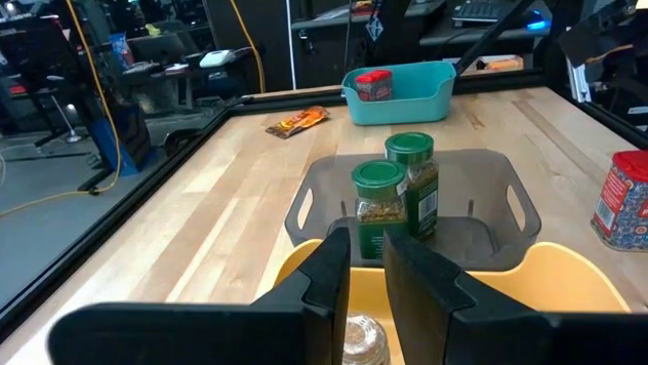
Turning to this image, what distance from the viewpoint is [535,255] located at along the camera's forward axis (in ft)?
0.749

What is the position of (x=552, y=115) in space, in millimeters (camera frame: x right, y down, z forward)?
(399, -117, 574)

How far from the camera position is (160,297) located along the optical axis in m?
0.339

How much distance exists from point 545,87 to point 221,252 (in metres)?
0.719

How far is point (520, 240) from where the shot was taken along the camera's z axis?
24.7cm

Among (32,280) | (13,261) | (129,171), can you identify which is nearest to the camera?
(32,280)

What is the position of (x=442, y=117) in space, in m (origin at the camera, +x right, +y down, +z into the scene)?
(0.222, -0.122, 0.620)

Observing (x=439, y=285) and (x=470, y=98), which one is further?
(x=470, y=98)

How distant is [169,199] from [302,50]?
824 millimetres

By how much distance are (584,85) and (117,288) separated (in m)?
0.808

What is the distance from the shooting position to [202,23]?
3.144 metres

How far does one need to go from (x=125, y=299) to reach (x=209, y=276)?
8.8 centimetres

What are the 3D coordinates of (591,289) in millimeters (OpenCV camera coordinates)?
(162, 65, 197)

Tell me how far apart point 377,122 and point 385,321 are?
1.421 ft

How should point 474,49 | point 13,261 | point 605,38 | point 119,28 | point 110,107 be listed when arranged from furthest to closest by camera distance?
point 119,28 → point 110,107 → point 13,261 → point 474,49 → point 605,38

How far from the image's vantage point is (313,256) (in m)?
0.080

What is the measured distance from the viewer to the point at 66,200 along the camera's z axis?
253.6cm

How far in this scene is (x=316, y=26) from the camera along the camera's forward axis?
109.9 centimetres

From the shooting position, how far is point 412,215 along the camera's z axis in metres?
0.323

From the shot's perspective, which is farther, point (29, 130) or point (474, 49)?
point (29, 130)

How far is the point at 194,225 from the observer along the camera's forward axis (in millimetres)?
445

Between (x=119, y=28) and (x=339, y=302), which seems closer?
(x=339, y=302)

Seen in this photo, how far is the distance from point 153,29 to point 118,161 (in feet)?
3.524
